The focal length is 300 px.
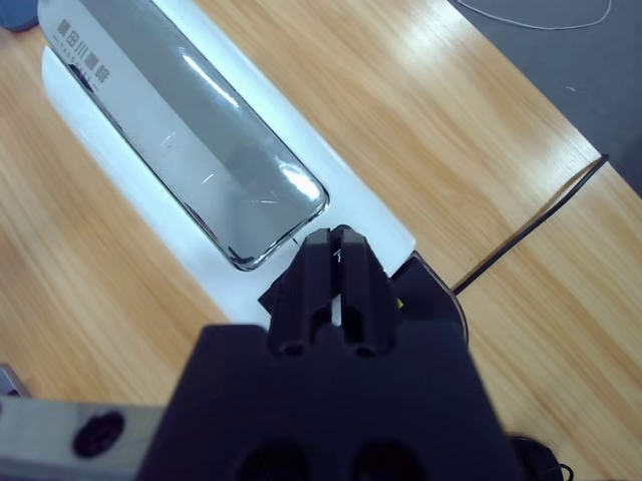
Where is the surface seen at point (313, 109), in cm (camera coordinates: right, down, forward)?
(-1.9, -17.6, 36.3)

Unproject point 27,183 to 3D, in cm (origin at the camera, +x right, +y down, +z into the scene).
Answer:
(-35.9, -8.4, 34.3)

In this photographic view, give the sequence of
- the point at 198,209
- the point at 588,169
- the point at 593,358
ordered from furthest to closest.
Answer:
the point at 588,169 > the point at 593,358 > the point at 198,209

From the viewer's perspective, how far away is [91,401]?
317mm

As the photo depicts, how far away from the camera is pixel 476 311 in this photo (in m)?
0.34

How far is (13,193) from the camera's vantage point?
341 mm

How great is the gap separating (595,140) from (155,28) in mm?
1593

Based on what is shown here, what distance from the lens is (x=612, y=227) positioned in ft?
1.16

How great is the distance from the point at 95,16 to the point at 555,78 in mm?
1606

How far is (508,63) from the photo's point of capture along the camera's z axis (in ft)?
1.23

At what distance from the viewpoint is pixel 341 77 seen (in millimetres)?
369

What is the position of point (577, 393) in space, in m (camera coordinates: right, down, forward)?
(0.279, 0.157, 0.329)

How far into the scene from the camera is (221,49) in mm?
137

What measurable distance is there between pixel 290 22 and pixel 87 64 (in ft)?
1.09

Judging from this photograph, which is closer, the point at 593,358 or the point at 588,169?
the point at 593,358

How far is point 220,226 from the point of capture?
124mm

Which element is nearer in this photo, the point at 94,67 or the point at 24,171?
the point at 94,67

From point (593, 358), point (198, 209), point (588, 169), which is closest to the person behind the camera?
point (198, 209)

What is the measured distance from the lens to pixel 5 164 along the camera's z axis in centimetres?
34.5

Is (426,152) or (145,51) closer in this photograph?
(145,51)

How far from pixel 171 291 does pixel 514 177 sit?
0.42 m

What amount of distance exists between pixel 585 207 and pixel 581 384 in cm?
20.6
